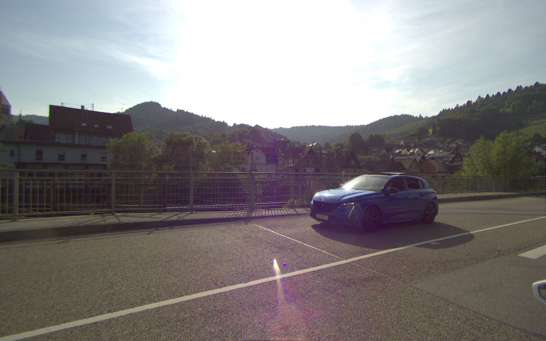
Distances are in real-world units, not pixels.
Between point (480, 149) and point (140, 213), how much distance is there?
2885 cm

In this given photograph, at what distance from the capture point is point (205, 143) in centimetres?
4782

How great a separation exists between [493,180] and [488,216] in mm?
14815

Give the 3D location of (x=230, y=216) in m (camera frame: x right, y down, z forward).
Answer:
(-1.32, 1.25, 8.29)

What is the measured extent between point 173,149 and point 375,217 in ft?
146

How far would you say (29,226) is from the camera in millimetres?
6074

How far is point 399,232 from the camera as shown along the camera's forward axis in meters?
7.00

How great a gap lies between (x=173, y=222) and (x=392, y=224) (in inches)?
231

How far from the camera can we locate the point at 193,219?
7.73 m

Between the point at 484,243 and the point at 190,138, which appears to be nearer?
the point at 484,243

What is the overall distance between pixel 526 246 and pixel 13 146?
208ft

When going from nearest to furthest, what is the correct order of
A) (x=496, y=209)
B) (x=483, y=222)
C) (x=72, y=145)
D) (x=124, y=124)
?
1. (x=483, y=222)
2. (x=496, y=209)
3. (x=72, y=145)
4. (x=124, y=124)

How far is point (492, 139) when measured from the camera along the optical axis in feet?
79.3

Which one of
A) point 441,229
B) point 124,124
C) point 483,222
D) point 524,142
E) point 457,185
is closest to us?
point 441,229

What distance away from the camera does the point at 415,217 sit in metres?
8.13

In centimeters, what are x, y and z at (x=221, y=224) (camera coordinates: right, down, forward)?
(-144, 135, 758)

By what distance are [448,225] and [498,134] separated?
22763 mm

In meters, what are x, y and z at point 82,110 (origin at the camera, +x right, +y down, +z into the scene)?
(-40.76, -12.56, 59.11)

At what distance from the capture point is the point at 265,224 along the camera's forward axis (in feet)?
25.8

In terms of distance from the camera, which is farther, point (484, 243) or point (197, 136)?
point (197, 136)

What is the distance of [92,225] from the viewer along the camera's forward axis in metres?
6.42

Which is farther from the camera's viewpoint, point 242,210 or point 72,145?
point 72,145

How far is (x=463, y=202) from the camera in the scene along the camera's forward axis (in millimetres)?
14013
